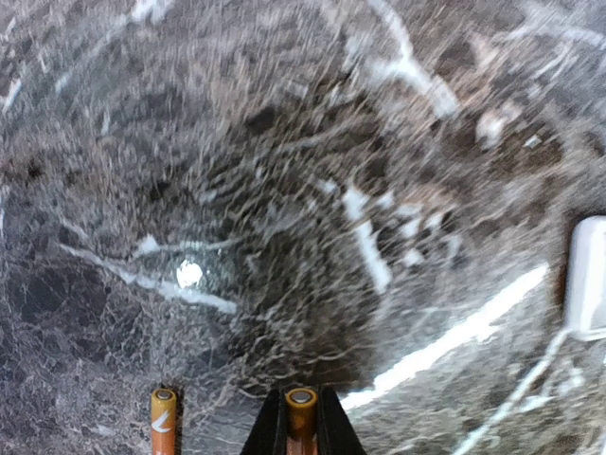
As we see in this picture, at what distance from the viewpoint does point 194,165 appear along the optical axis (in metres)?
0.12

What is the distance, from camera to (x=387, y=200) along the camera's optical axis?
113 millimetres

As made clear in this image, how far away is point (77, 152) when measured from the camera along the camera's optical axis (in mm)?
117

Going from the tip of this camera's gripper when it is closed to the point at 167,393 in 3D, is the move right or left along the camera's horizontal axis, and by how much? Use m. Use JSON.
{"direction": "left", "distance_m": 0.054}

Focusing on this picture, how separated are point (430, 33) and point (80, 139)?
0.512 ft

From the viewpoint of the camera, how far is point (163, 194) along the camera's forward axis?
0.12m

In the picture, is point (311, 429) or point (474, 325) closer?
point (311, 429)

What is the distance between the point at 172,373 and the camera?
4.59 inches

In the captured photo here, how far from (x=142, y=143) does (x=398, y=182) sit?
9.9cm

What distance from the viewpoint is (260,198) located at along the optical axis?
0.375ft

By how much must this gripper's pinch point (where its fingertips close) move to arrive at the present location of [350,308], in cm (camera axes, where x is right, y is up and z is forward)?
(1.8, 2.5, 2.1)

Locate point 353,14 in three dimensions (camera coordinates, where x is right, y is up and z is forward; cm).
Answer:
(2.4, 8.7, 11.2)

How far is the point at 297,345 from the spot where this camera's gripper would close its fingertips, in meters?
0.03

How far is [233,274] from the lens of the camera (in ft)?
0.38

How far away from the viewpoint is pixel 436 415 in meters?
0.11

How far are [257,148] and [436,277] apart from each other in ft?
0.27

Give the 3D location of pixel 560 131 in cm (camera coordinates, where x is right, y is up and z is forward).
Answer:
(12.1, 4.4, 10.9)

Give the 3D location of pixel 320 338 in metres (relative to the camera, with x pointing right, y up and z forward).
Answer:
(0.009, -0.040, 0.114)

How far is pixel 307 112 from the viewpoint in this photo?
0.11m

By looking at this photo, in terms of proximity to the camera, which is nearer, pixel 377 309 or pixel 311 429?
pixel 311 429

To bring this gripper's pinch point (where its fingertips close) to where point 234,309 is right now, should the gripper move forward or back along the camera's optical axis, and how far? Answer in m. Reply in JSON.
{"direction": "forward", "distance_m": 0.023}

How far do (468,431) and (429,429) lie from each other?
0.02 m

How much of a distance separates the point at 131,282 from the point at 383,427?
0.12 meters

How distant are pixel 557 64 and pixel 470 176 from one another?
0.282ft
